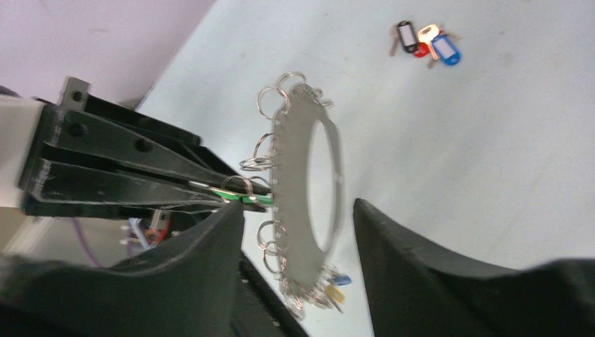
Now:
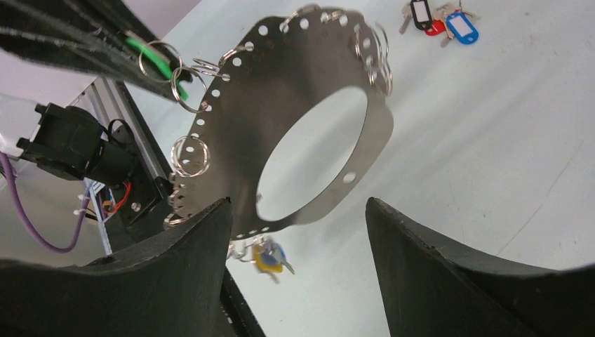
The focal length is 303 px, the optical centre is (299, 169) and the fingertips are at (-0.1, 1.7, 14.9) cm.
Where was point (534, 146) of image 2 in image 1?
[513, 160]
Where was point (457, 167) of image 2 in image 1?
[450, 182]
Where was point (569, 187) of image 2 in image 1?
[542, 194]
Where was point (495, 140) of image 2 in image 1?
[481, 156]
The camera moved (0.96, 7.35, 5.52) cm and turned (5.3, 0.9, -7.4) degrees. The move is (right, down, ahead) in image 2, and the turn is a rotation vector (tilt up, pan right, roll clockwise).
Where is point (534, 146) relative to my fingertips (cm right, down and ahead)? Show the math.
In image 1: (513, 160)
Lens distortion: small
Corrected for the turn = (513, 160) rotated by (-5.3, -0.9, 7.4) degrees = (505, 215)
Parallax in y = 215 - 146 = 69 px
Pixels from centre = 215 - 169 = 46 px
Depth = (focal length * move down - pixels from centre * move ahead) / parallax = (303 * 7.35 - 46 * 5.52) / 69 = (2227.05 - 253.92) / 69 = 1973.13 / 69 = 28.6 cm
Right of the camera ≈ 22.4 cm
Down from the camera ≈ -2.2 cm
Offset = (right, down, depth) - fingertips = (22.4, -2.2, 28.6) - (-0.1, 1.7, 14.9) = (22.5, -3.9, 13.7) cm
Would closing now pinch that exact spot? no
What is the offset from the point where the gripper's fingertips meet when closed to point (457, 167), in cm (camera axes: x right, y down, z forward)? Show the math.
In image 1: (450, 182)
Lens distortion: small
Corrected for the turn = (450, 182) rotated by (-5.3, -0.9, 7.4) degrees = (441, 229)
Parallax in y = 229 - 167 = 62 px
Pixels from centre = 229 - 169 = 60 px
Depth = (focal length * move down - pixels from centre * move ahead) / parallax = (303 * 7.35 - 60 * 5.52) / 62 = (2227.05 - 331.2) / 62 = 1895.85 / 62 = 30.6 cm
Right of the camera = (x - centre x) * depth / focal length = (457 - 299) * 30.6 / 303 = 16.0 cm
Down from the camera = (y - centre y) * depth / focal length = (167 - 169) * 30.6 / 303 = -0.2 cm
Offset = (right, down, depth) - fingertips = (16.0, -0.2, 30.6) - (-0.1, 1.7, 14.9) = (16.1, -1.9, 15.7) cm
Would closing now pinch that exact spot? no
